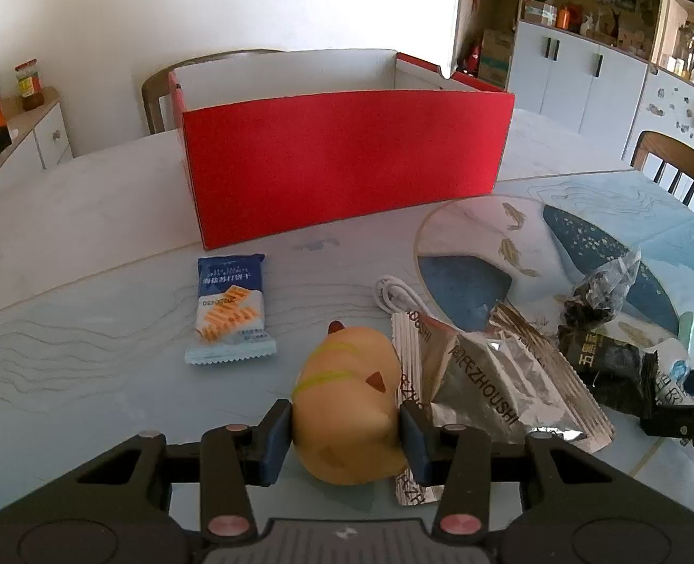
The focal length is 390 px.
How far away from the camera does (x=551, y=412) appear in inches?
6.28

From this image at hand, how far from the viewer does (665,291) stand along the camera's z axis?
28.0cm

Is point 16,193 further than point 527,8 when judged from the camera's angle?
No

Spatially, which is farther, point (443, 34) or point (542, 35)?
point (542, 35)

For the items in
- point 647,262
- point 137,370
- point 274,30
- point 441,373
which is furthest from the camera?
point 274,30

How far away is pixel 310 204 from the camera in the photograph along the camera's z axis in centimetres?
29.5

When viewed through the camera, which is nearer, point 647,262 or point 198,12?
point 647,262

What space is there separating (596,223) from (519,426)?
301mm

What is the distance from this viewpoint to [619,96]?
162.7 cm

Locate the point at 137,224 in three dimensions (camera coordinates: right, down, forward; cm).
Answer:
(-18.2, -5.3, 31.0)

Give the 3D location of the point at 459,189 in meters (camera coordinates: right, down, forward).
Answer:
(0.104, -0.087, 0.353)

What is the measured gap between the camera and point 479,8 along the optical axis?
2424 mm

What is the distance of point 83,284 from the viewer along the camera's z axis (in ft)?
0.823

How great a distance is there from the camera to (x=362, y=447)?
12.6 cm

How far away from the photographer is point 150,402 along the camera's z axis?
0.183 m

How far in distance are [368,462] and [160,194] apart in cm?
33.0

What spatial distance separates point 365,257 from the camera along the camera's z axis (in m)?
0.283

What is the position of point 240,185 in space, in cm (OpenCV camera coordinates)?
(-7.2, -6.7, 25.8)

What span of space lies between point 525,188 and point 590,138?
2113 mm

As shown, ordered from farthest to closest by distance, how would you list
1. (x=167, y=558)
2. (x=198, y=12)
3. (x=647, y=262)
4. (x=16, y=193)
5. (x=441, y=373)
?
(x=198, y=12)
(x=16, y=193)
(x=647, y=262)
(x=441, y=373)
(x=167, y=558)

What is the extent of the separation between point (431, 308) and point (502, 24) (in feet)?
10.030

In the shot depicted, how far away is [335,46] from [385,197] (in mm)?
1024

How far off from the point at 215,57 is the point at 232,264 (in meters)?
0.949
